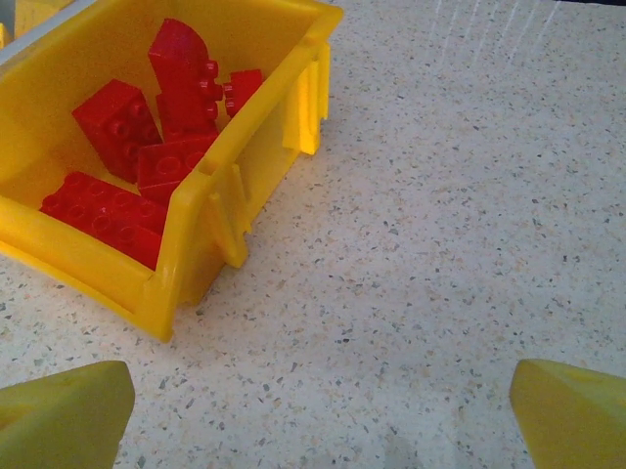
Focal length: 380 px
camera to the yellow bin @ x=187, y=235 distance pls
(in millimetres)

It's roughly 140 mm from the lens.

How far away does the spot at x=355, y=106 sit from the point where this was shot (millimetres)?

It's 275 mm away.

How far apart are the yellow bin @ x=187, y=235 and the spot at x=355, y=106 in real space, point to point (millimetres)?

They're about 181 mm apart.

Which has more distance from the camera: the spot at x=552, y=245 or the spot at x=67, y=341?

I'd go with the spot at x=552, y=245.

between the spot at x=87, y=275 and the spot at x=316, y=178 which is further from camera

The spot at x=316, y=178 is farther.

Compared with the spot at x=464, y=170, is the spot at x=527, y=292 closer to the camera?

Yes

Please compute the straight-line distance between the spot at x=527, y=292 and the spot at x=87, y=275. (in millimetres)

Somewhere around 213 mm.

